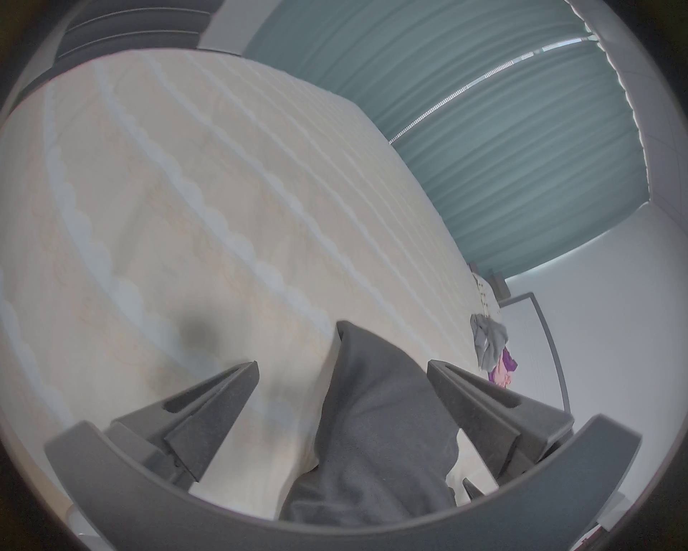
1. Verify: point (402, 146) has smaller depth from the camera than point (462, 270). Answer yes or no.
No
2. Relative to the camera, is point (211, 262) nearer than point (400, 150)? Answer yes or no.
Yes
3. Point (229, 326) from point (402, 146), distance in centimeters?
155.8
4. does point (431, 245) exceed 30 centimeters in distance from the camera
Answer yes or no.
Yes
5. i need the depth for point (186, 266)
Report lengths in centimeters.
9.0
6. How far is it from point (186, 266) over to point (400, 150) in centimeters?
155.1
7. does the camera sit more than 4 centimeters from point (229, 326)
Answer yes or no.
Yes
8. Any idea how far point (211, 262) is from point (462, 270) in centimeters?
106.3
